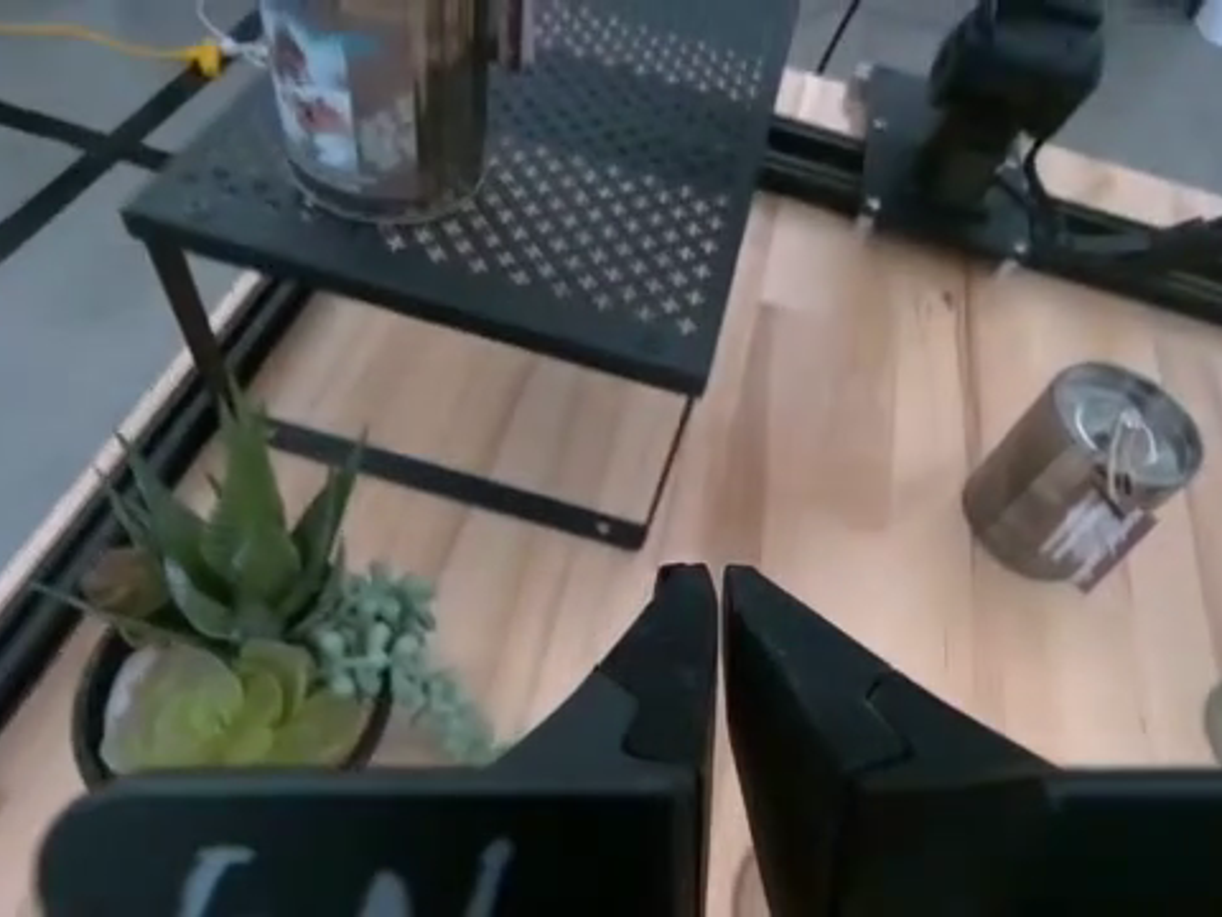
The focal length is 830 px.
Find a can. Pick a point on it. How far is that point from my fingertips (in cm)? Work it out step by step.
Where the fingertips would meet: pixel (722, 611), depth ≈ 11.0 cm
Can: pixel (1101, 454), depth ≈ 37.0 cm
Ahead = object depth − fingertip depth = 37.0 − 11.0 = 26.0 cm
Right of the fingertips ≈ 19.6 cm
Down from the fingertips ≈ -2.5 cm
Distance = √(ahead² + right² + down²) = √(26.0² + 19.6² + (-2.5)²) = 32.7 cm
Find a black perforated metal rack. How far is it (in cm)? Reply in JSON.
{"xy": [574, 266], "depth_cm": 31.5}
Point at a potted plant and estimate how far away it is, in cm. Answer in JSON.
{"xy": [263, 650], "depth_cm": 26.3}
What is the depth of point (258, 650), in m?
0.262
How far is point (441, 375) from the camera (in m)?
0.450
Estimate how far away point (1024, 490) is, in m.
0.408
